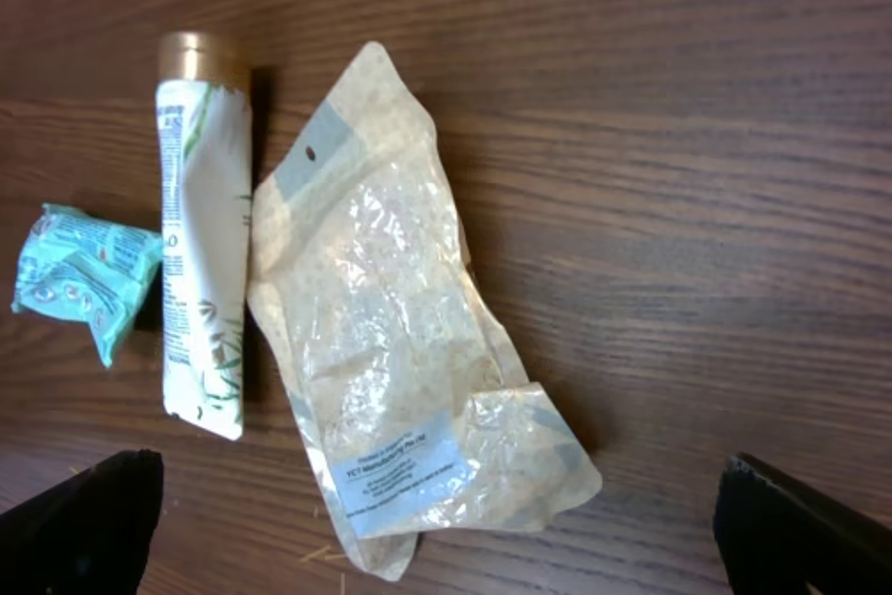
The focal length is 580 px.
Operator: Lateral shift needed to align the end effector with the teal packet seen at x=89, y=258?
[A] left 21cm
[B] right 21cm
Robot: [A] left 21cm
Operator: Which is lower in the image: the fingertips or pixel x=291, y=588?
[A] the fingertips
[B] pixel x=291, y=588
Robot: [B] pixel x=291, y=588
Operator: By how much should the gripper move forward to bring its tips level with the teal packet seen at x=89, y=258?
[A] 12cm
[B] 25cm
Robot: [B] 25cm
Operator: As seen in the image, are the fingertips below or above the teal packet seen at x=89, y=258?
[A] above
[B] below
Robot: [B] below
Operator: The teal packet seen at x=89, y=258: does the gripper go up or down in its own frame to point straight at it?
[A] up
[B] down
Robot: [B] down
